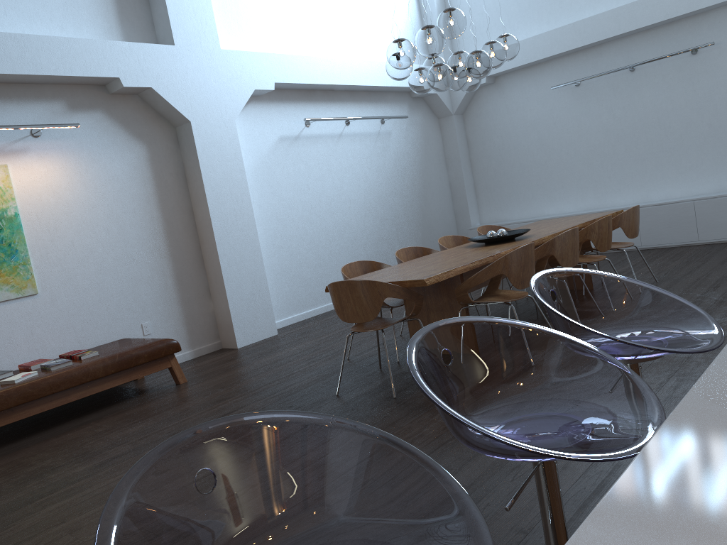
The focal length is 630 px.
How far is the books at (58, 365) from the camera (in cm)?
530.6
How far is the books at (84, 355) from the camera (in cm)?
553.9
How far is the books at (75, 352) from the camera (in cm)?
574.8
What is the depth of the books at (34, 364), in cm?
550.2
